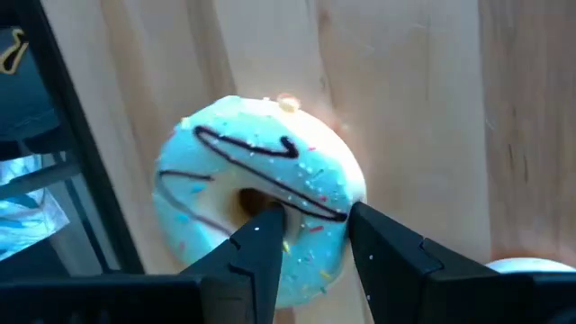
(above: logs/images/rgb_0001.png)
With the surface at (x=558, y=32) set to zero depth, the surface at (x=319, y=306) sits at 65 millimetres.
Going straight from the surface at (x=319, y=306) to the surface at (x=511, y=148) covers 110 millimetres.
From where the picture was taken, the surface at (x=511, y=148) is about 95 millimetres away.
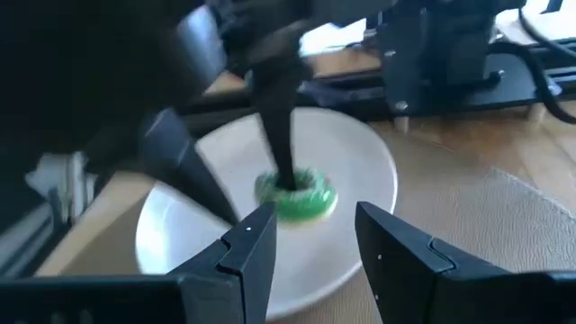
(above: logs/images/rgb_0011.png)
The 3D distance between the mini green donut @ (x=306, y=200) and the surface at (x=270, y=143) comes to 35 millimetres.
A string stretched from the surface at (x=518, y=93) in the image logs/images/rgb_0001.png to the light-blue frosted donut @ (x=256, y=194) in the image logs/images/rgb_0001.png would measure 93 millimetres.
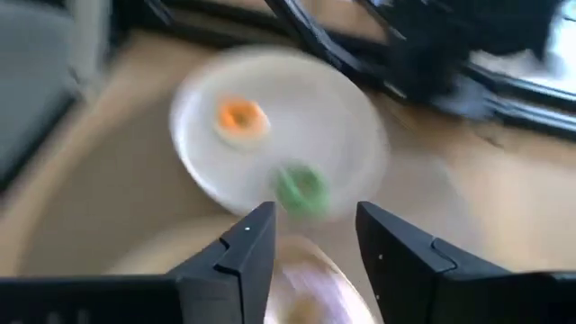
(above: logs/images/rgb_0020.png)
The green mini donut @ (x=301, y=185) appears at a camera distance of 250 millimetres.
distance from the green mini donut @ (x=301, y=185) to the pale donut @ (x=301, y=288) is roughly 88 millimetres
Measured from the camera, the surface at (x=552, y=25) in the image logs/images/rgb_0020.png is 239 millimetres away.
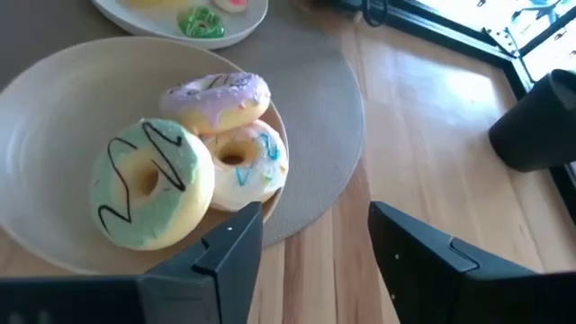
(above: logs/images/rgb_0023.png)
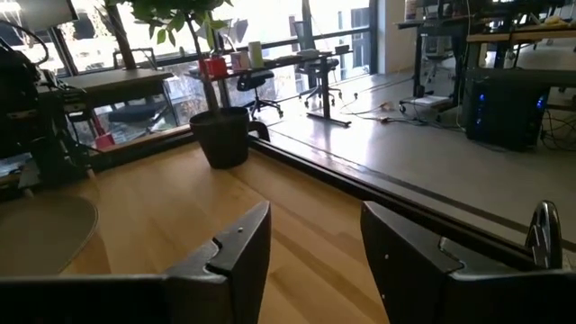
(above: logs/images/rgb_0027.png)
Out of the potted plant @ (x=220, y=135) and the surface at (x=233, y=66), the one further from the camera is the surface at (x=233, y=66).
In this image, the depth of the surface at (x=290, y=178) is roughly 514 millimetres.
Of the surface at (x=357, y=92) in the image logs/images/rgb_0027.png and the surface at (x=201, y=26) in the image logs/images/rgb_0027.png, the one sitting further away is the surface at (x=357, y=92) in the image logs/images/rgb_0027.png.
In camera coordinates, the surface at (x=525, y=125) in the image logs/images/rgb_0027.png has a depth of 2164 millimetres.
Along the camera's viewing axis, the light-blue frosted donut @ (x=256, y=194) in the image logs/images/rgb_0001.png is 110 millimetres out.
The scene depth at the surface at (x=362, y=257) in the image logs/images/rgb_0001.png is 91 millimetres.
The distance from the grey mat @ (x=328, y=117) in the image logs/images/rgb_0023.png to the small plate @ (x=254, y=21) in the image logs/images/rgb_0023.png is 141 millimetres.
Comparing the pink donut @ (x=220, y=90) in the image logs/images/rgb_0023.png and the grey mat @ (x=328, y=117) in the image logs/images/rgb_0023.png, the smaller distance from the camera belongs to the pink donut.
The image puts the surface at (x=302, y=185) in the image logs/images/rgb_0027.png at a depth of 486 millimetres.
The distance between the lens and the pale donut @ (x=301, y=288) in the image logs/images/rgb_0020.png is 186 millimetres.
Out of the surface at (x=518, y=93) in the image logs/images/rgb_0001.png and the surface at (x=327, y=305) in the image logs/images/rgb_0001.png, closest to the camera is the surface at (x=518, y=93) in the image logs/images/rgb_0001.png.
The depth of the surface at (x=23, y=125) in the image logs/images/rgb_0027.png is 464 millimetres.
